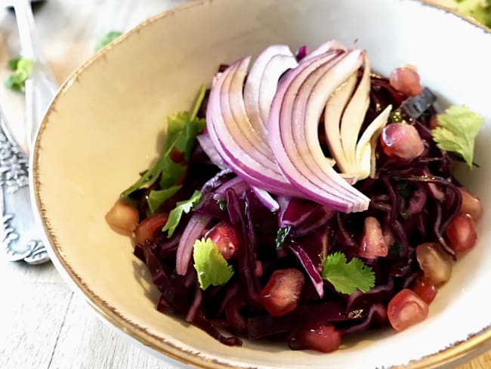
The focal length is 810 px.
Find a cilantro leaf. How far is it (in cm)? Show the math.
Position in the image: (174, 150)
Edge pixels: (124, 196), (205, 89)
Size in pixels = sqrt((205 - 124)^2 + (196 - 89)^2) = 134 px
Actual size: about 3.8 cm
Distance = focal length * actual size / size in pixels = 810 * 3.8 / 134 = 23.0 cm
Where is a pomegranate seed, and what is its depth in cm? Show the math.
Position in the image: (282, 291)
Edge pixels: (269, 312), (297, 269)
Size in pixels = sqrt((297 - 269)^2 + (312 - 269)^2) = 51 px
Actual size: about 1.2 cm
Distance = focal length * actual size / size in pixels = 810 * 1.2 / 51 = 19.1 cm
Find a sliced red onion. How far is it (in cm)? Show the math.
Position in the image: (307, 110)
Edge pixels: (309, 60), (316, 200)
Size in pixels = sqrt((316 - 309)^2 + (200 - 60)^2) = 140 px
Actual size: about 3.6 cm
Distance = focal length * actual size / size in pixels = 810 * 3.6 / 140 = 20.8 cm
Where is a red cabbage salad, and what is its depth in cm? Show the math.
Position in the image: (305, 200)
Edge pixels: (136, 246), (471, 155)
Size in pixels = sqrt((471 - 136)^2 + (246 - 155)^2) = 347 px
Actual size: about 8.8 cm
Distance = focal length * actual size / size in pixels = 810 * 8.8 / 347 = 20.5 cm
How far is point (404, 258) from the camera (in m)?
0.20
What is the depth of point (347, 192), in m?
0.19
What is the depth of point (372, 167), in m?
0.20
